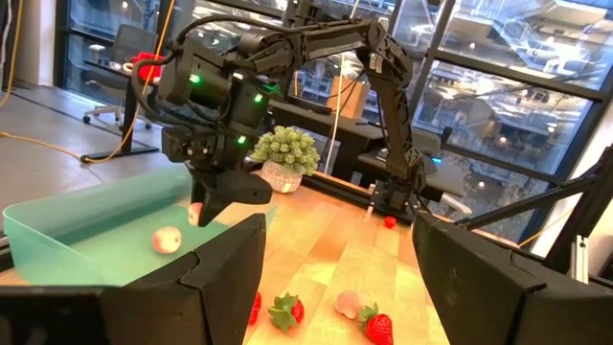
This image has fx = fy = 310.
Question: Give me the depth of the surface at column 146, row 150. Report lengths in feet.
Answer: 10.3

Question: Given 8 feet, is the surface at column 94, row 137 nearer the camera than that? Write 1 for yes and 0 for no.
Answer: 0

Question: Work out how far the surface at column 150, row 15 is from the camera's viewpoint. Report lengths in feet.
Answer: 11.4

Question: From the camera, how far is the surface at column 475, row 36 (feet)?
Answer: 9.1

